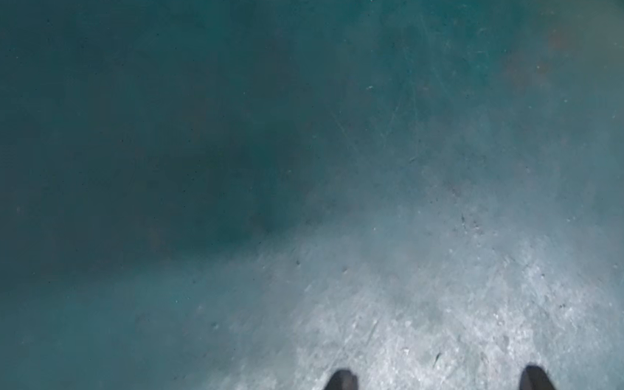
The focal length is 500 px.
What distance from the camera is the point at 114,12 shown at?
0.562 ft

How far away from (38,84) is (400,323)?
0.137 m

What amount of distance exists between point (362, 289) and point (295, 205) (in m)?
0.037

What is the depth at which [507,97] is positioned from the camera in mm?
181

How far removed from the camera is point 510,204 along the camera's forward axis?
0.606ft

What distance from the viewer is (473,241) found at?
7.27 inches

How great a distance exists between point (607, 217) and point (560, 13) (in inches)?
3.25

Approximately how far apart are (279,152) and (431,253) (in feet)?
0.213

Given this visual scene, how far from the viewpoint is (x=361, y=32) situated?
17.6cm

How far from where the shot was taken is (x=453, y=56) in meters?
0.179

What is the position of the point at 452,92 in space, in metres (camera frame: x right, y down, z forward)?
(0.053, -0.036, 0.180)

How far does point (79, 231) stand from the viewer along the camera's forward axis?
176 mm

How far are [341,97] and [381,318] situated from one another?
2.99 inches

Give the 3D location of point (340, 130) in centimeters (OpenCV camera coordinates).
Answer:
(1.1, -2.2, 17.8)

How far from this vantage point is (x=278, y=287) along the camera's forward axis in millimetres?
181

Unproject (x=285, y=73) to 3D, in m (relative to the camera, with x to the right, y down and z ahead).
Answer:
(-0.008, -0.040, 0.176)

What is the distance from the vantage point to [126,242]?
6.97 inches

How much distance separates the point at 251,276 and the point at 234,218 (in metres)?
0.019
